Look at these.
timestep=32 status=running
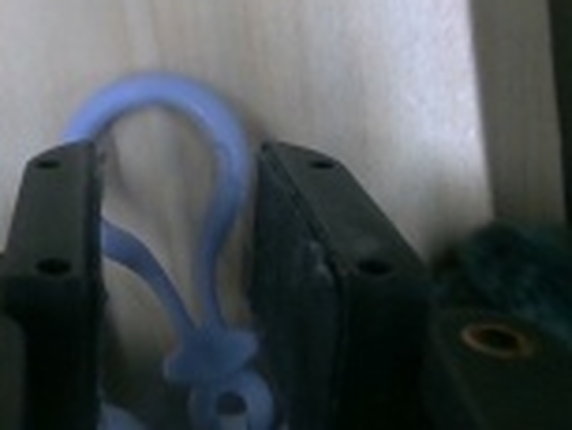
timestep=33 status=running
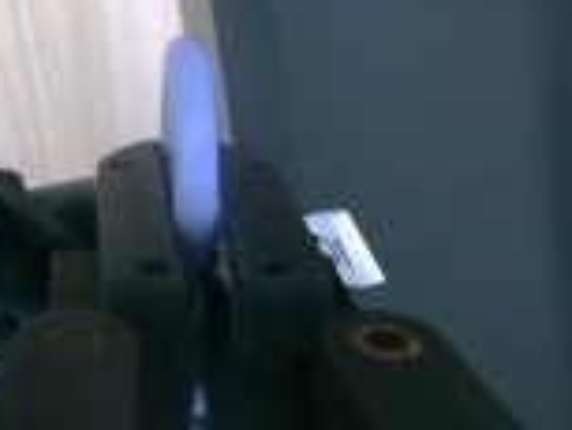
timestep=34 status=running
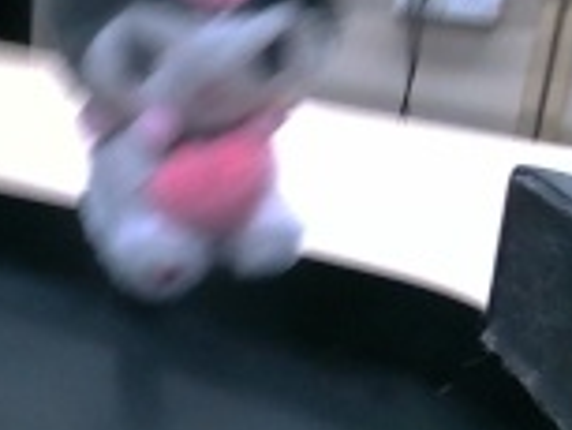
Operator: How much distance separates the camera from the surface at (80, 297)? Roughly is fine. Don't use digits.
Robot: Twenty-six centimetres.
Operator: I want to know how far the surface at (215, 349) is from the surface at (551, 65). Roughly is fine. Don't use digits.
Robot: One hundred twenty-eight centimetres.
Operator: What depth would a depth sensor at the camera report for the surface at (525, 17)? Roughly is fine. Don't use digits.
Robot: One hundred forty centimetres.
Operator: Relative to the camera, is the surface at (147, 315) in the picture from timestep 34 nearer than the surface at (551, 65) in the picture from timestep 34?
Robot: Yes.
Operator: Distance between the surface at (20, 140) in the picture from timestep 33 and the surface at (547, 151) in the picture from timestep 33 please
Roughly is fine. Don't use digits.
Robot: Fifteen centimetres.
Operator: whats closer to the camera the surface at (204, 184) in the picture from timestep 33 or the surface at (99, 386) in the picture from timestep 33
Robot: The surface at (99, 386) in the picture from timestep 33.
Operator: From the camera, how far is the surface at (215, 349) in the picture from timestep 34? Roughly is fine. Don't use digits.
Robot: Twenty-five centimetres.
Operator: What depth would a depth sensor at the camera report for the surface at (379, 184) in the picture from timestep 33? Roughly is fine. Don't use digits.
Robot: Twenty-four centimetres.
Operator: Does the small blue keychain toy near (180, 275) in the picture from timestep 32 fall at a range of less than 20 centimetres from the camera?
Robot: Yes.
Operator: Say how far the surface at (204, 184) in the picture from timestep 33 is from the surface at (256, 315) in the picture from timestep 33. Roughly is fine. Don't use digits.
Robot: Two centimetres.
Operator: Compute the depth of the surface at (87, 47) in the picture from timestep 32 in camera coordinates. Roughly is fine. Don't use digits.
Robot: Eleven centimetres.
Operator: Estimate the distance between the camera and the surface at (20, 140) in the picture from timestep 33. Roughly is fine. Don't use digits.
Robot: Twenty-three centimetres.
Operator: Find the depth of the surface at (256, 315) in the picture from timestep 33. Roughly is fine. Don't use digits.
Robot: Eight centimetres.
